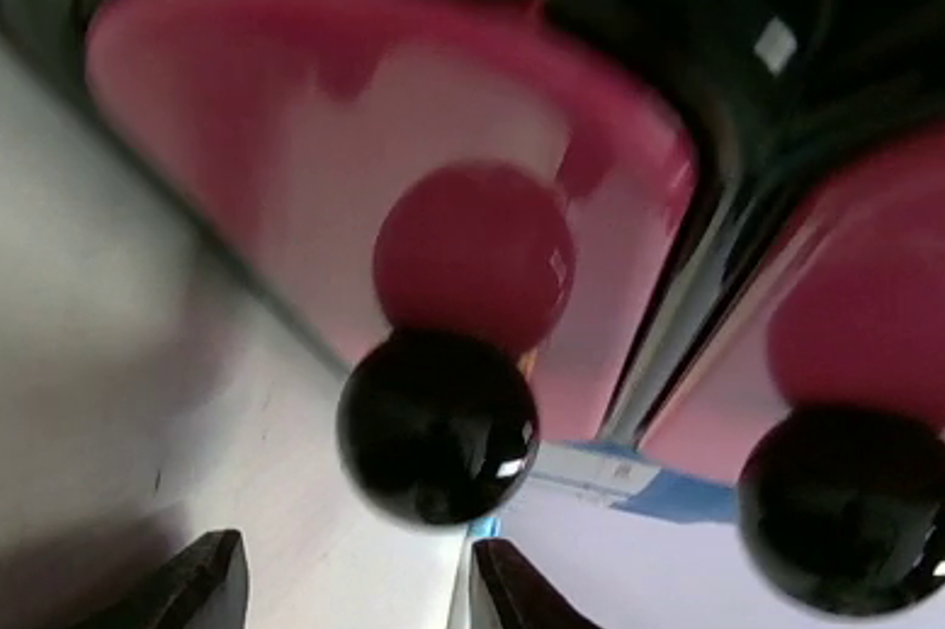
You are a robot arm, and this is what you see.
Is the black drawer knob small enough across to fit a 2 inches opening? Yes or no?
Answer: yes
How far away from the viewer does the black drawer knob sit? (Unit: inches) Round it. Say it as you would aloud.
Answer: five inches
